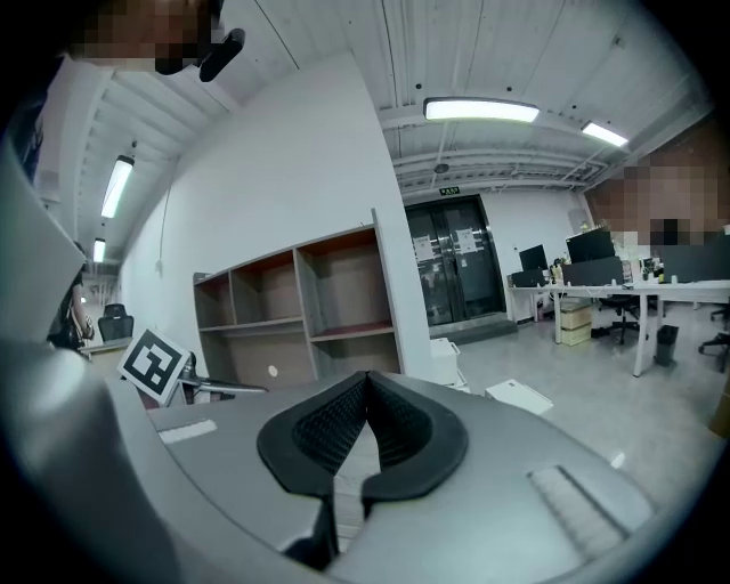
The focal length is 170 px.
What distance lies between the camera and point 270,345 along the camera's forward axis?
63.5cm

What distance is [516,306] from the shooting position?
110.46 inches

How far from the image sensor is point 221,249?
2.360ft

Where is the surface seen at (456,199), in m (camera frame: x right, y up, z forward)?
(1.848, 1.845, 3.123)

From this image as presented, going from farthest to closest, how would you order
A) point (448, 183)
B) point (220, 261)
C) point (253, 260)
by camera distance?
point (448, 183), point (220, 261), point (253, 260)

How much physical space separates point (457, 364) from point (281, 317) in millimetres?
2260

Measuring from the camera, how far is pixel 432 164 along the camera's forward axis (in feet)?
6.770

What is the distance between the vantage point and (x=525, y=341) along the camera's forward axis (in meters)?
2.063

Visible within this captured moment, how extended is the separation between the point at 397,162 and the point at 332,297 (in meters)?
2.323

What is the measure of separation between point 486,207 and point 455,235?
970 millimetres

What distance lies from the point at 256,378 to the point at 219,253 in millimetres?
646

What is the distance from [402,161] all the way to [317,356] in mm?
2529

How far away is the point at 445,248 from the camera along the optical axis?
3175 millimetres

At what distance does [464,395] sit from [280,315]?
69.2 cm

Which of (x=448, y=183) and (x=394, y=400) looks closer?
(x=394, y=400)

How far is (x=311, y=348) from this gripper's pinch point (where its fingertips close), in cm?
41.4

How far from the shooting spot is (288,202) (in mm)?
643

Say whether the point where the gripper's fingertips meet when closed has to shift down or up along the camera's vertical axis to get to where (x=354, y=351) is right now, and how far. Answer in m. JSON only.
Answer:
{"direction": "down", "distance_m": 0.170}

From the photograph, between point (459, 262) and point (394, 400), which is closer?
point (394, 400)

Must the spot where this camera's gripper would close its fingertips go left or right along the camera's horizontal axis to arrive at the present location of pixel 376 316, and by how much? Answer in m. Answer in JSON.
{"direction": "right", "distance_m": 0.037}

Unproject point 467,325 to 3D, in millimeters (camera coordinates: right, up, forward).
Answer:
(1868, -713, 2948)

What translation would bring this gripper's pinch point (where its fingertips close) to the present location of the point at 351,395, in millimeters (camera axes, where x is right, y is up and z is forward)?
(-2, -8, -18)

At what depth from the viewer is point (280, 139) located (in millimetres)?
675

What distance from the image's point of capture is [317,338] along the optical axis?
466mm

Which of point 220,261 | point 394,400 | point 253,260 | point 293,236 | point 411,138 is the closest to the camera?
point 394,400

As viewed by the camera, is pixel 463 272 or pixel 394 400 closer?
pixel 394 400

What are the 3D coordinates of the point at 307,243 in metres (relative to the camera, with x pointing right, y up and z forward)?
(-0.175, 0.128, 0.476)
